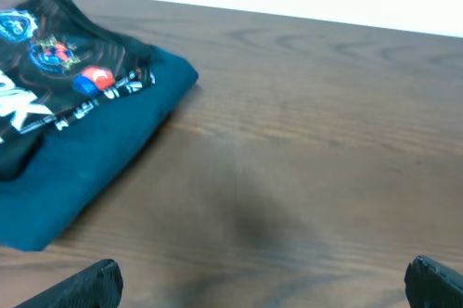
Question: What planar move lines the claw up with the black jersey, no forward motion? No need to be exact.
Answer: 221 millimetres left, then 31 millimetres up

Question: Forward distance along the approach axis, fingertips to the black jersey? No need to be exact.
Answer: 252 millimetres

